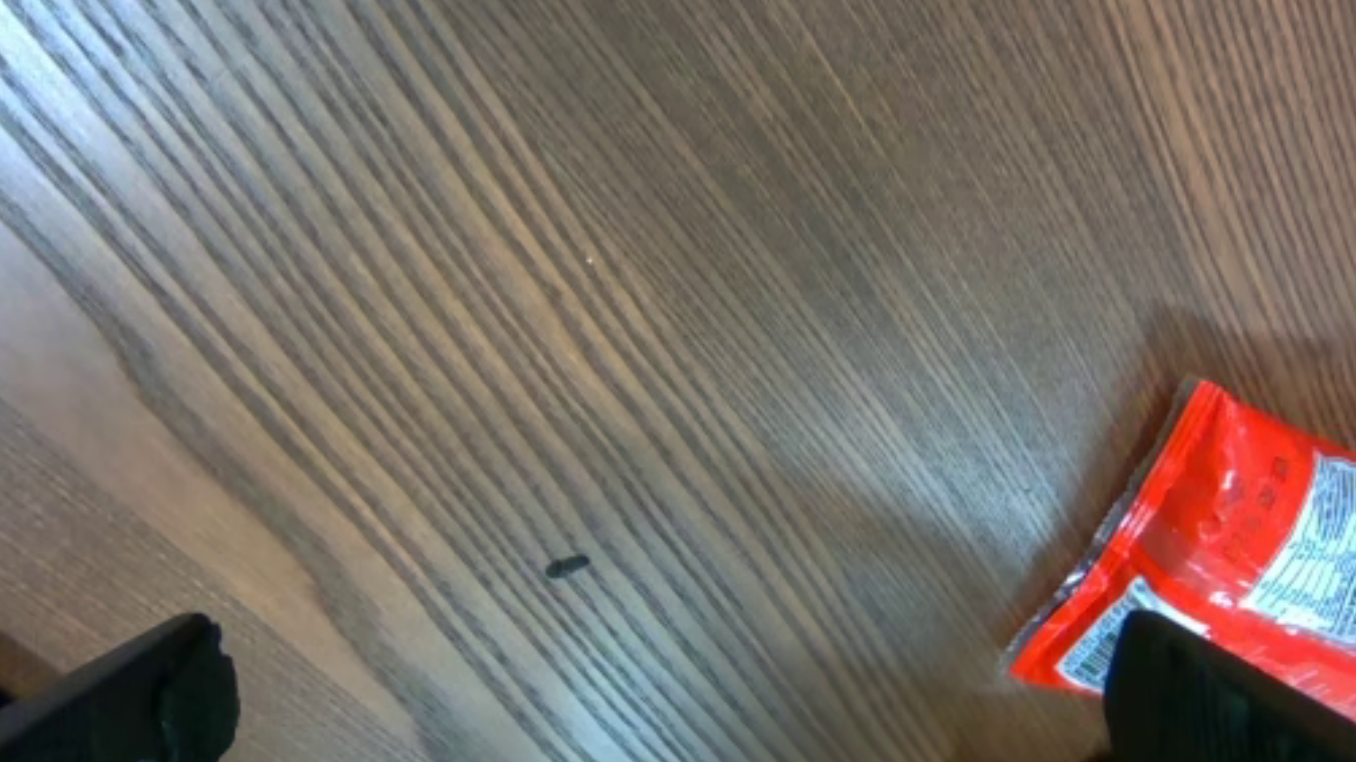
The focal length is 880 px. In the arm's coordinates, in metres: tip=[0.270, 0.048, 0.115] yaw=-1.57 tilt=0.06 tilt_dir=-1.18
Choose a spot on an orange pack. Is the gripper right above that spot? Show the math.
Orange pack: at (1268, 539)
Spot straight below the gripper: (641, 266)
Offset right in the picture ≈ 0.171 m
Offset up in the picture ≈ -0.075 m
Picture right, in the arm's axes = (cos(yaw), sin(yaw)) = (cos(-1.57), sin(-1.57)) = (0.001, -1.000)
Picture up, in the arm's axes = (-sin(yaw), cos(yaw)) = (1.000, 0.001)
Move = offset right · picture right + offset up · picture up = 0.171 · (0.001, -1.000) + (-0.075) · (1.000, 0.001) = (-0.075, -0.171) m
New position = tip + move = (0.270, 0.048) + (-0.075, -0.171) = (0.195, -0.123) m
Distance to move = √((-0.075)² + (-0.171)²) = 0.187 m
Lined up (within 0.02 m)? 0.187 ≥ 0.02, so no
